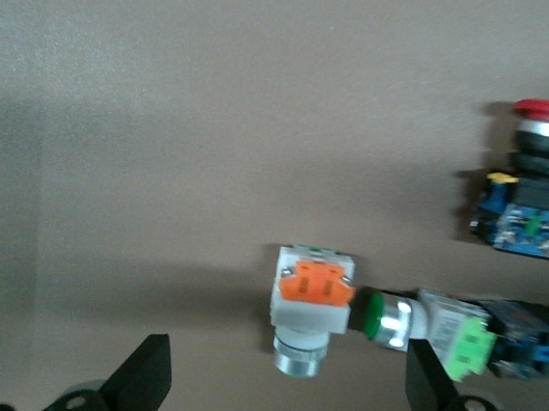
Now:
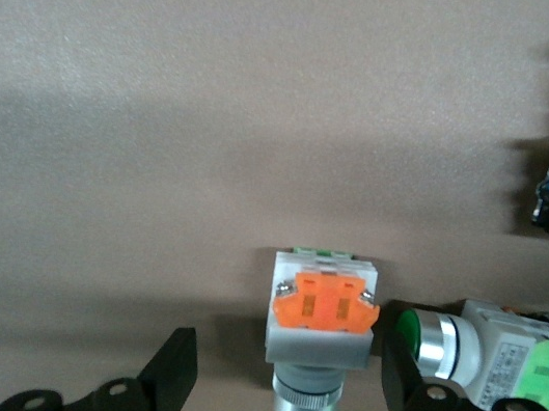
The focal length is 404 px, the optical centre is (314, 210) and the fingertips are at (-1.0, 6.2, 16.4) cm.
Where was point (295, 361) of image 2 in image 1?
[292, 326]
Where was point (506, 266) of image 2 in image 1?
[451, 263]
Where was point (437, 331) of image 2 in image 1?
[395, 308]
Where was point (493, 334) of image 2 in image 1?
[435, 311]
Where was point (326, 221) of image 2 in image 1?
[318, 225]
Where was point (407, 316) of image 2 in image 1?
[375, 297]
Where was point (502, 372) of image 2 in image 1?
[442, 338]
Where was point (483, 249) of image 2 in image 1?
[433, 250]
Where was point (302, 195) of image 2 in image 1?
[300, 205]
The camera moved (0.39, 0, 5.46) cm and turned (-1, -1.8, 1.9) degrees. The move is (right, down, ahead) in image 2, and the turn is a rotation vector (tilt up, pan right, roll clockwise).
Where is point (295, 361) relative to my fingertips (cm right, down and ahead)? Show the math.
Same point in image 1: (292, 326)
Lens distortion: small
Corrected for the turn = (292, 326) rotated by (1, 1.8, -1.9) degrees = (309, 319)
Shift in y = 319 - 361 = -42 px
Pixels from centre = 319 - 210 = 109 px
Depth = (focal length · move down - pixels from centre · move ahead) / shift = (404 · 0 - 109 · 5.46) / (-42) = (0 - 595.14) / (-42) = -595.14 / (-42) = 14.2 cm
Right of the camera = (x - centre x) · depth / focal length = (295 - 314) · 14.2 / 404 = -0.7 cm
Down from the camera = (y - centre y) · depth / focal length = (361 - 210) · 14.2 / 404 = 5.3 cm
Offset = (right, down, depth) - fingertips = (-0.7, 5.3, 14.2) - (-1.0, 6.2, 16.4) = (0.3, -0.9, -2.2) cm
Between the fingers? maybe
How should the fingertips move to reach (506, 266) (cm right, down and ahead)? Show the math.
Same point in image 1: (451, 263)
Lens distortion: small
Corrected for the turn = (451, 263) rotated by (1, 1.8, -1.9) degrees = (467, 252)
Shift in x = 467 - 506 = -39 px
Pixels from centre = 467 - 314 = 153 px
Depth = (focal length · move right - pixels from centre · move ahead) / shift = (404 · 0.39 - 153 · 5.46) / (-39) = (157.56 - 835.38) / (-39) = -677.82 / (-39) = 17.4 cm
Right of the camera = (x - centre x) · depth / focal length = (506 - 314) · 17.4 / 404 = 8.3 cm
Down from the camera = (y - centre y) · depth / focal length = (266 - 210) · 17.4 / 404 = 2.4 cm
Offset = (right, down, depth) - fingertips = (8.3, 2.4, 17.4) - (-1.0, 6.2, 16.4) = (9.3, -3.8, 1.0) cm
Between the fingers? no
